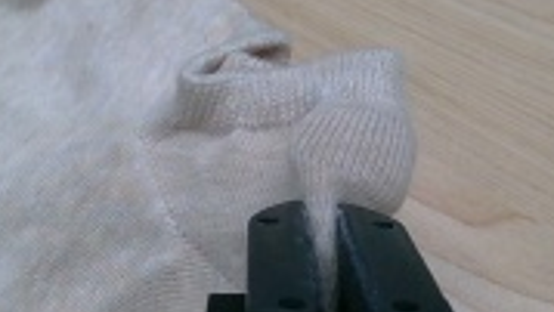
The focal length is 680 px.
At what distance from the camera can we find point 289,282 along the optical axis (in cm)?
8.0

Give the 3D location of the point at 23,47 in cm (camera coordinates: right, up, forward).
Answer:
(-5.5, 2.3, 14.8)

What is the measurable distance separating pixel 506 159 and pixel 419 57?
4.9 cm

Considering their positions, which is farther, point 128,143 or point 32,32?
point 32,32

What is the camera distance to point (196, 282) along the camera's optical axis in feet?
0.330

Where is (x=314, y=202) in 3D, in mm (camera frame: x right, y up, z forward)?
(6, -7, 104)

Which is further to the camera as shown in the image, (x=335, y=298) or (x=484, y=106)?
(x=484, y=106)

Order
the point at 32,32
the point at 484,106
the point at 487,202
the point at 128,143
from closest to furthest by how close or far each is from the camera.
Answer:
1. the point at 128,143
2. the point at 32,32
3. the point at 487,202
4. the point at 484,106

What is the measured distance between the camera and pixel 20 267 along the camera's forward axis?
11.0 centimetres

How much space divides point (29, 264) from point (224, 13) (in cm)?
6.6

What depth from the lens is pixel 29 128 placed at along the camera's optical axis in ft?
0.433

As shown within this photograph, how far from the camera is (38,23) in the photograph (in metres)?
0.152

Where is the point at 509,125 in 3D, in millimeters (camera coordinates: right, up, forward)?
(72, 9, 212)

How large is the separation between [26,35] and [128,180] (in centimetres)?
5.5

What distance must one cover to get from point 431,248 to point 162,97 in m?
0.090

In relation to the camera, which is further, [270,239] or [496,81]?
[496,81]

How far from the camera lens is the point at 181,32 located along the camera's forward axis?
0.468 ft

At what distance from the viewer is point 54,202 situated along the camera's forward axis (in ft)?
0.382

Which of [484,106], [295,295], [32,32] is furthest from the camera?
[484,106]

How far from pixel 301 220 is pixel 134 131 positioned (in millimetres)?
45

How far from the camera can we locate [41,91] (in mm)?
139

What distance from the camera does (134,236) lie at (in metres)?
0.108
